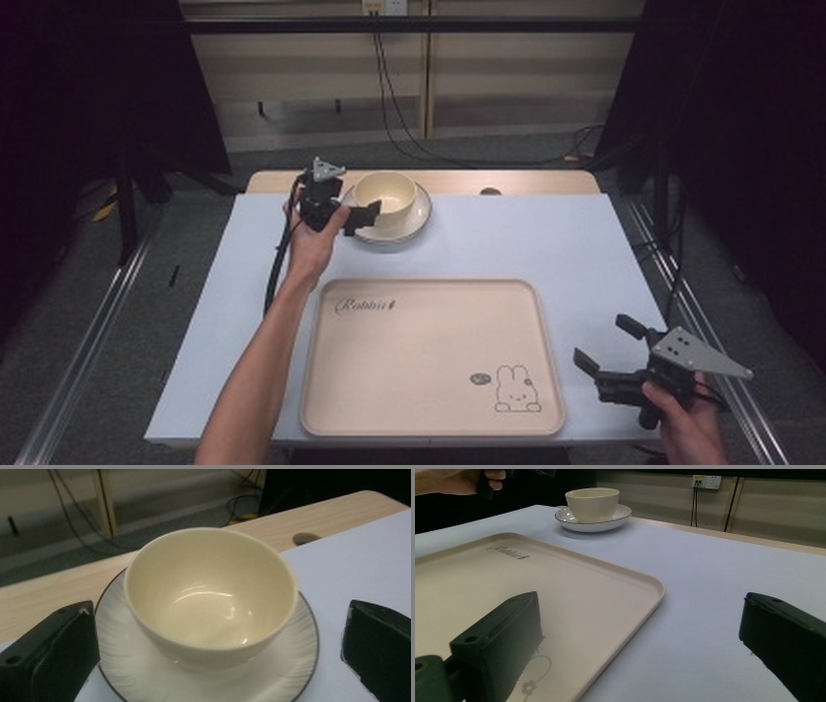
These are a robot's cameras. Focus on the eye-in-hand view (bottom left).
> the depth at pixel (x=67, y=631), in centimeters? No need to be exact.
7
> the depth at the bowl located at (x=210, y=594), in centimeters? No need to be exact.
26
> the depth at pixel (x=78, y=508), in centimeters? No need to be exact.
122
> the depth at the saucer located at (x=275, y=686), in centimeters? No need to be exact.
20
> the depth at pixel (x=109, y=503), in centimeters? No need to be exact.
128
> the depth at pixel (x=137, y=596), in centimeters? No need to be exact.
19
